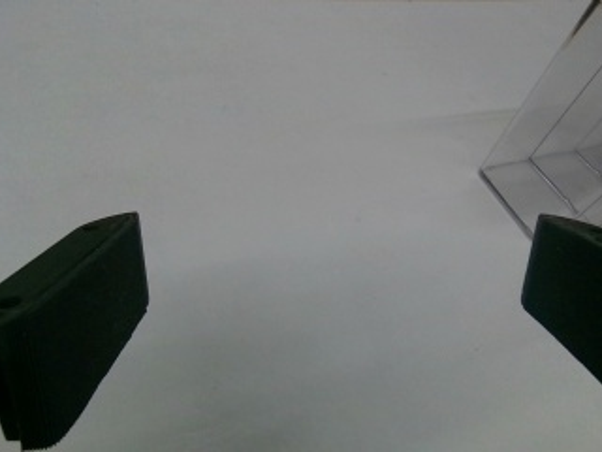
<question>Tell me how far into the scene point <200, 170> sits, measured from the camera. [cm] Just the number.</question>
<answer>21.5</answer>
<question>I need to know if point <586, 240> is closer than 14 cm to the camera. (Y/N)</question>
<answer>Y</answer>
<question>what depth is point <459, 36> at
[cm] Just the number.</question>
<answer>35.3</answer>
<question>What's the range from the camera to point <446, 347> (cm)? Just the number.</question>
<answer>17.5</answer>
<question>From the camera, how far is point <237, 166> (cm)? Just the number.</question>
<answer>22.1</answer>
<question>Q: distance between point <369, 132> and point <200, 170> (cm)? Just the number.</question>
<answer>10.8</answer>
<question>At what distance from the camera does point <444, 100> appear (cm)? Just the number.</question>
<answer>28.9</answer>
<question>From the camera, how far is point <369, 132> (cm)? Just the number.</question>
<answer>25.5</answer>
